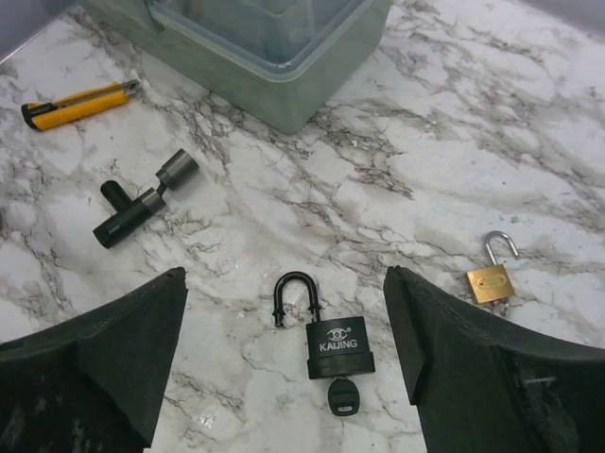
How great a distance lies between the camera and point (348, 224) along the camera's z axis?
0.384 m

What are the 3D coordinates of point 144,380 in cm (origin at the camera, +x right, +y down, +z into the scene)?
(-4.8, 4.5, 10.9)

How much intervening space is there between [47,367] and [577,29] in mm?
625

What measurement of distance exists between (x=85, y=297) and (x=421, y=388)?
0.362m

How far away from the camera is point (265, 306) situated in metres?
0.358

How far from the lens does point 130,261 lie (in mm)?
382

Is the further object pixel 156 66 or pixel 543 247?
pixel 156 66

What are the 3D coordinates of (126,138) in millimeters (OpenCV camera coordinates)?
(-214, -109, 439)

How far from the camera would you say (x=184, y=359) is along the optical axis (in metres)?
0.344

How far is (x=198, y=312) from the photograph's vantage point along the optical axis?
1.176 ft

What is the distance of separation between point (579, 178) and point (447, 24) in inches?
10.10

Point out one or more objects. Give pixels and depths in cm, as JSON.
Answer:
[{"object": "black padlock", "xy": [338, 345], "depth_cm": 31.5}]

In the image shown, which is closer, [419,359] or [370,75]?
[419,359]

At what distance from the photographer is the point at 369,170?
0.405 m

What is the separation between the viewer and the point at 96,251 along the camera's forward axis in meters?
0.388

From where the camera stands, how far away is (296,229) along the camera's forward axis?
38.4cm

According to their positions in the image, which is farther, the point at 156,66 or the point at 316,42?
the point at 156,66

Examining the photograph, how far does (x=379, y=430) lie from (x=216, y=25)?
378 millimetres
